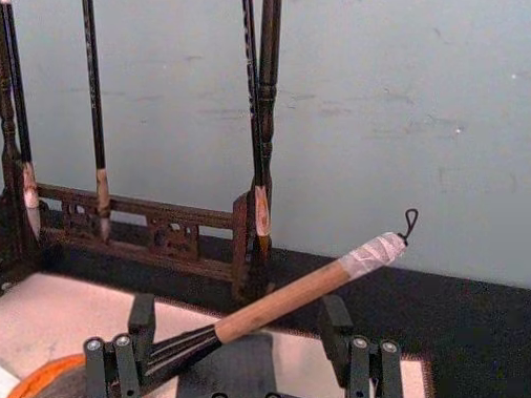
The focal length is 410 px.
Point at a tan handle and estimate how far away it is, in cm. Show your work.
Location: (383, 249)
Edges: (216, 334), (402, 240)
Apparent size = √((402 - 216)² + (334 - 240)²) = 208 px
Real size ≈ 11.5 cm
Depth = focal length · real size / apparent size = 410 · 11.5 / 208 = 22.7 cm
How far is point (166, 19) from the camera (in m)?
0.474
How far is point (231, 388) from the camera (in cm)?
24.5
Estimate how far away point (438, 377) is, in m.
0.308
